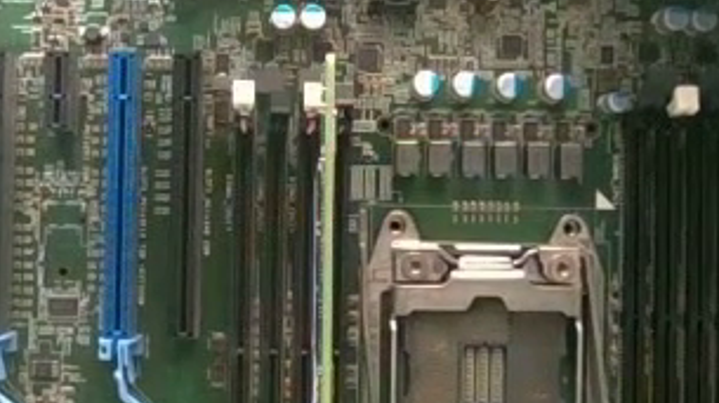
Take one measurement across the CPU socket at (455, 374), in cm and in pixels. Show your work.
Actual span ~ 7.7 cm
Edges: (364, 374), (604, 374)
Span in the image = 604 - 364 = 240 px
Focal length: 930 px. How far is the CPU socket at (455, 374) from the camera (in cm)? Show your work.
Depth = focal length * actual span / span in the image = 930 * 7.7 / 240 = 29.8 cm
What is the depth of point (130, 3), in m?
0.303
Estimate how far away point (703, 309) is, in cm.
29.5
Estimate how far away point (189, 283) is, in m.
0.295
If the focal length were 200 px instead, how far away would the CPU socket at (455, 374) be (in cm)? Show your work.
Depth = focal length * actual span / span in the image = 200 * 7.7 / 240 = 6.4 cm
